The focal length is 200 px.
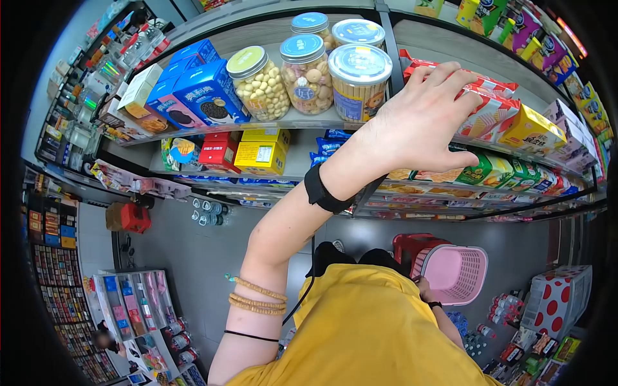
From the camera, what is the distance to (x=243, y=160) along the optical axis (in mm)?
462

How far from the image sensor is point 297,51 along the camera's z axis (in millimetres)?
215

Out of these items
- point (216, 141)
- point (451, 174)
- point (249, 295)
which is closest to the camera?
point (249, 295)

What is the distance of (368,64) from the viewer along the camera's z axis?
22.1cm

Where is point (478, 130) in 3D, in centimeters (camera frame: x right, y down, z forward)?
(28.9, -10.7, 26.7)

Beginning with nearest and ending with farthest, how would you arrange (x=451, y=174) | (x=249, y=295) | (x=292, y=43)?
1. (x=292, y=43)
2. (x=249, y=295)
3. (x=451, y=174)

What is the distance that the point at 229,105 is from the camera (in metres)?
0.291

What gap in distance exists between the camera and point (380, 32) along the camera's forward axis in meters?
0.240

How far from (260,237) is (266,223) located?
0.025 meters

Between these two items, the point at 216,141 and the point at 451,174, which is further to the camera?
the point at 216,141

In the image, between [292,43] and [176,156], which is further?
[176,156]

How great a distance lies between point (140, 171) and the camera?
0.633m

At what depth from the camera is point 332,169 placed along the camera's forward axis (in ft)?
0.693

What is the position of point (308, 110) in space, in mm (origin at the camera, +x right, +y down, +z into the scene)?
(-23, -138, 330)

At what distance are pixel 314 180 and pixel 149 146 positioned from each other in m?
0.869

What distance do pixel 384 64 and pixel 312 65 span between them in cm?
10.5

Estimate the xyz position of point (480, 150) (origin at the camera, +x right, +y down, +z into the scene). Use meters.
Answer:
(0.422, -0.103, 0.390)

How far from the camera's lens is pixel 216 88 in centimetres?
24.6

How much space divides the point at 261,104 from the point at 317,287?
0.477 meters

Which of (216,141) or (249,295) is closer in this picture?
(249,295)

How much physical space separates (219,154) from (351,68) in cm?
38.4

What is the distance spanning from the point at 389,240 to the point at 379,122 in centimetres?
161.0

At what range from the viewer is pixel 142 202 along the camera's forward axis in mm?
1536
